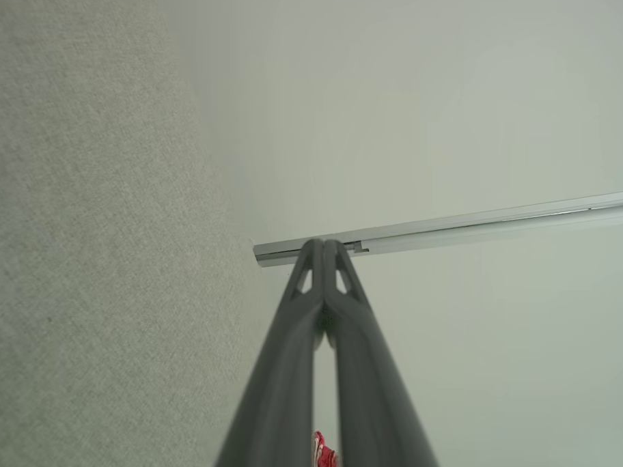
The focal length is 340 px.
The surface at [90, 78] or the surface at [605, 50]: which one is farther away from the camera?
The surface at [605, 50]
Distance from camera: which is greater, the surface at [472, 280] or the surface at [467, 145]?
The surface at [472, 280]
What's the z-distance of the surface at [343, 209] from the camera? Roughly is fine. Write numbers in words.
Six hundred eighty-eight millimetres
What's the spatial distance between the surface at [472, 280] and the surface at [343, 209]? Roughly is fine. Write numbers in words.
Three hundred twenty-five millimetres
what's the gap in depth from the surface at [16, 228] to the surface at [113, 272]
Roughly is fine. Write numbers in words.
Forty-eight millimetres
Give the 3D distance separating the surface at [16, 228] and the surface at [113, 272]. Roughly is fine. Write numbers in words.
Fifty-seven millimetres
